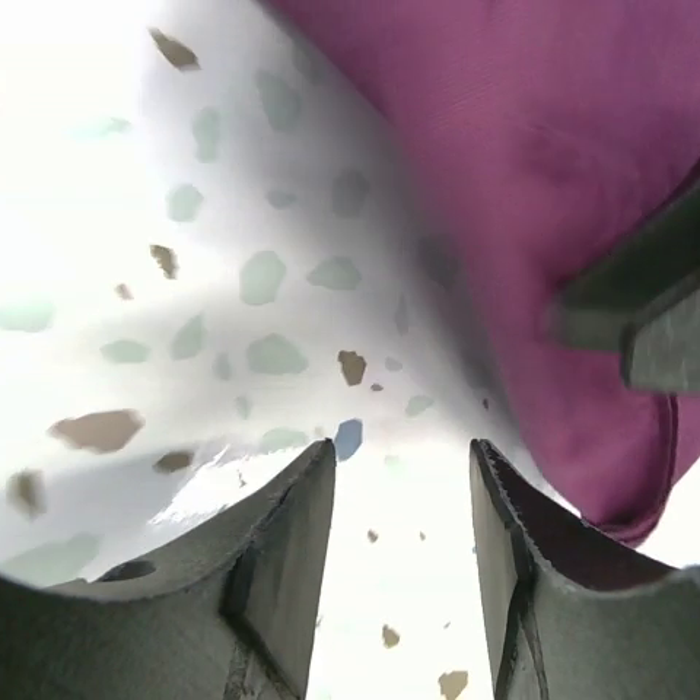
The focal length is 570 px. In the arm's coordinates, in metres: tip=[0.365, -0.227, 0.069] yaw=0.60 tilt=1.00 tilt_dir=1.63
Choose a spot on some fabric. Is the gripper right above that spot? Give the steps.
Fabric: at (547, 117)
Spot straight below the gripper: (299, 421)
Offset right in the picture: about 0.058 m
Offset up in the picture: about 0.101 m
Picture right, in the arm's axes = (cos(yaw), sin(yaw)) = (cos(0.60), sin(0.60)) = (0.825, 0.565)
Picture up, in the arm's axes = (-sin(yaw), cos(yaw)) = (-0.565, 0.825)
Move = offset right * picture right + offset up * picture up = 0.058 * (0.825, 0.565) + 0.101 * (-0.565, 0.825) = (-0.009, 0.116) m
Goal = tip + move = (0.365, -0.227) + (-0.009, 0.116) = (0.356, -0.111) m
Distance to move = sqrt((-0.009)^2 + 0.116^2) = 0.116 m
Lined up (within 0.02 m)? 0.116 >= 0.02, so no
